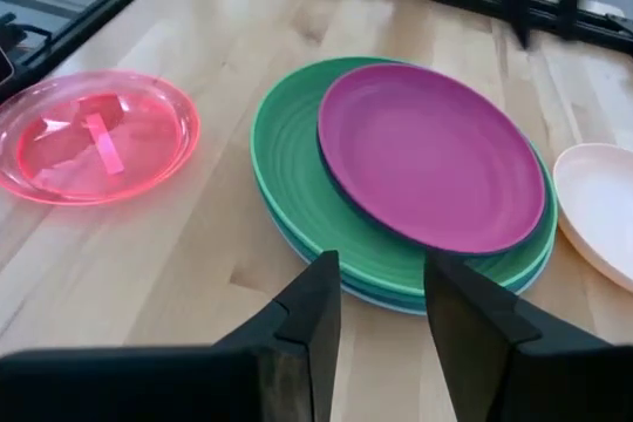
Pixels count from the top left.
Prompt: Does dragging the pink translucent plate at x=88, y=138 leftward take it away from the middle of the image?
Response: yes

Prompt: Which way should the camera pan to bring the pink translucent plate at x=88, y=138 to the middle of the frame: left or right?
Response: left

